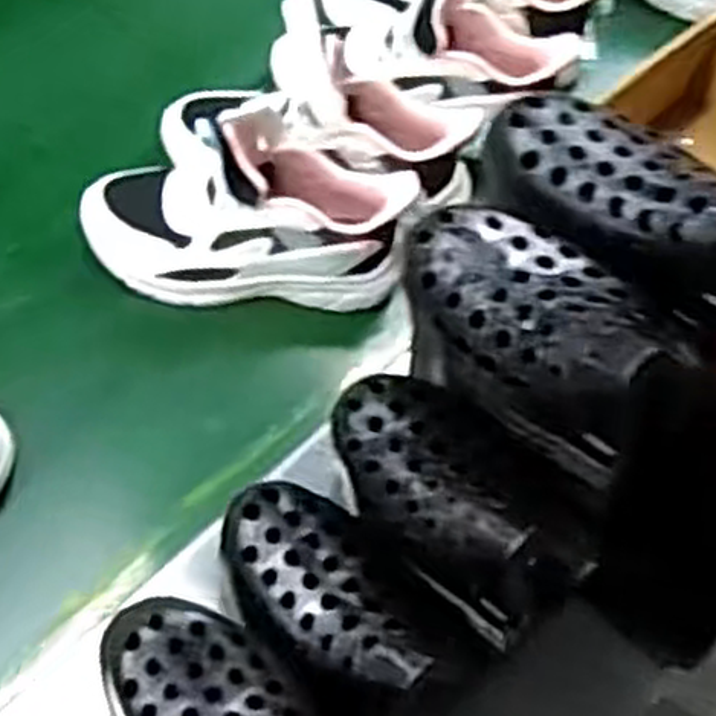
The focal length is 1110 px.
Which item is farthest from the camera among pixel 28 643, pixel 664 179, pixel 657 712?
pixel 657 712

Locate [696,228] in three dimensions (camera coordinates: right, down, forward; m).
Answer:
(0.158, -0.063, 0.552)

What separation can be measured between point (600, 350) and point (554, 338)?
0.023 meters

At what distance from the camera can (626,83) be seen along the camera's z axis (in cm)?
80.1

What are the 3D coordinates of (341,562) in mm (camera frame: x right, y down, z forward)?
(-10, 98, 566)

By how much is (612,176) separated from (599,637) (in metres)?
0.266

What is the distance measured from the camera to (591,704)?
26.34 inches

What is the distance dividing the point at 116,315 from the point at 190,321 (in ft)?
0.167

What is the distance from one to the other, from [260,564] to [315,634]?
1.61 inches

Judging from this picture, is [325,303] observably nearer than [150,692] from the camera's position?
No

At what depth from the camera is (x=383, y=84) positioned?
2.708 ft

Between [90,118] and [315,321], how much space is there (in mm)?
264

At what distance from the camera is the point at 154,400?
744mm

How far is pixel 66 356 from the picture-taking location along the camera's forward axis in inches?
28.93

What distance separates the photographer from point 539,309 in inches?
21.20

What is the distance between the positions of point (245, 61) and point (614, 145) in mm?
486

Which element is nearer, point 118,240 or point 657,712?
point 118,240

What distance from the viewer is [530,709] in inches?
25.97

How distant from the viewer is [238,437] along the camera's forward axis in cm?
75.2

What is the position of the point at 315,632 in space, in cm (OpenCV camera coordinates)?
(-2.2, 12.7, 54.5)

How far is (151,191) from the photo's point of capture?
75.7 centimetres

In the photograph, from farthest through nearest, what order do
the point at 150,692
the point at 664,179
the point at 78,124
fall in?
1. the point at 78,124
2. the point at 664,179
3. the point at 150,692

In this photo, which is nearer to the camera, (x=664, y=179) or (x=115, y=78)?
(x=664, y=179)
